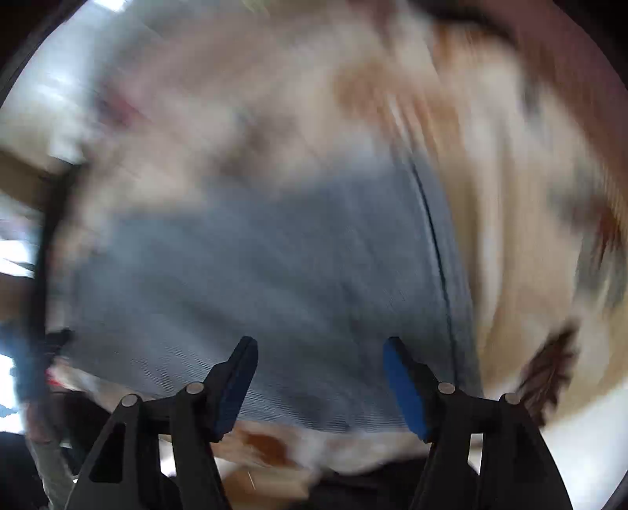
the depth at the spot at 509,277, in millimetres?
approximately 109 mm
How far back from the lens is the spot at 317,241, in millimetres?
approximately 153 mm
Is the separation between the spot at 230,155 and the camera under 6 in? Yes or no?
no
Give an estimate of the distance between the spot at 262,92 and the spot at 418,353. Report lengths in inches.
approximately 12.8 in
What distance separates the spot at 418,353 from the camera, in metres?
approximately 0.119 m
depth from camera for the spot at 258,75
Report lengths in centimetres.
approximately 25.6 cm
